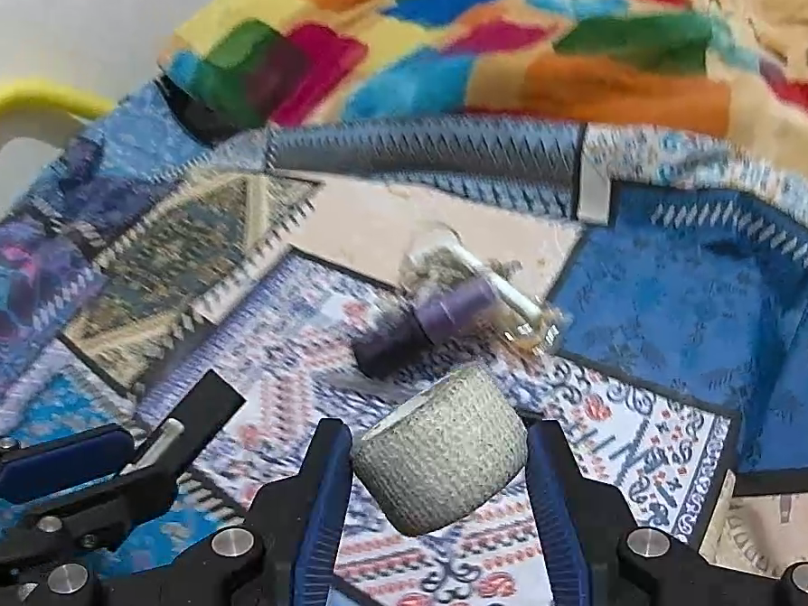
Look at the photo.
[request] Does the tape roll at (450, 446) stretch wider than 2cm? Write 1 for yes and 0 for no.
[reply] 1
[request] Tell me how far into the scene the tape roll at (450, 446) sits, measured from the camera. Answer in centimeters. No need to be exact.
[reply] 11cm
